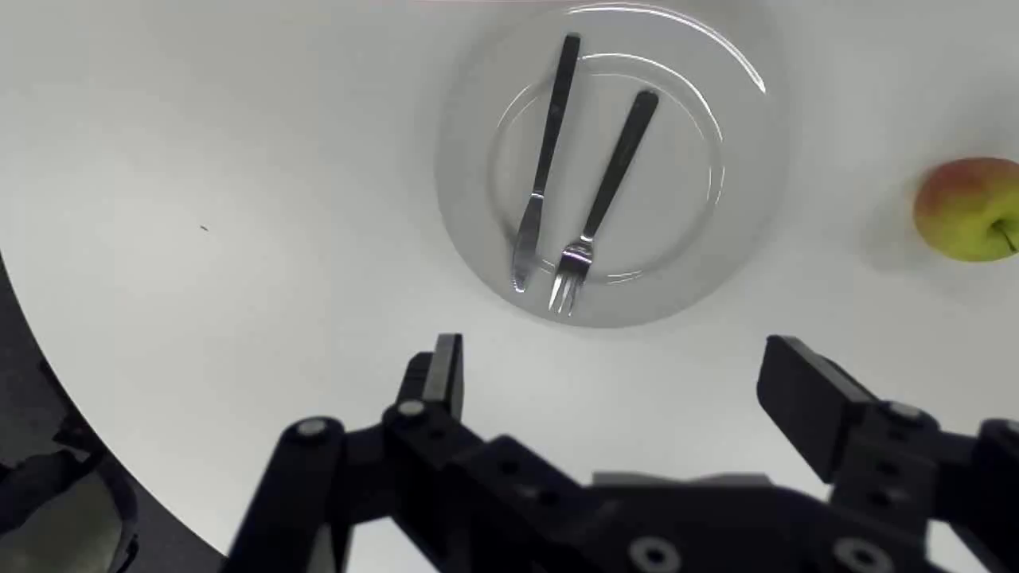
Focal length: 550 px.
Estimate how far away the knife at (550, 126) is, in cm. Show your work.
Actual size ≈ 20.6 cm
Edge pixels: (516, 291), (570, 34)
Size in the image = sqrt((570 - 516)^2 + (291 - 34)^2) = 263 px
Depth = focal length * actual size / size in the image = 550 * 20.6 / 263 = 43.1 cm
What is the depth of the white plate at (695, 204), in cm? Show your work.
Actual size ≈ 25.2 cm
Edge pixels: (439, 146), (782, 183)
Size in the image = sqrt((782 - 439)^2 + (183 - 146)^2) = 345 px
Depth = focal length * actual size / size in the image = 550 * 25.2 / 345 = 40.2 cm
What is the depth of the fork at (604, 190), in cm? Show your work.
Actual size ≈ 19.5 cm
Edge pixels: (555, 312), (645, 90)
Size in the image = sqrt((645 - 555)^2 + (312 - 90)^2) = 240 px
Depth = focal length * actual size / size in the image = 550 * 19.5 / 240 = 44.7 cm
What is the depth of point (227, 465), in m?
0.718
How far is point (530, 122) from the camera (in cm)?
41.4
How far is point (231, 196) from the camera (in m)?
0.498
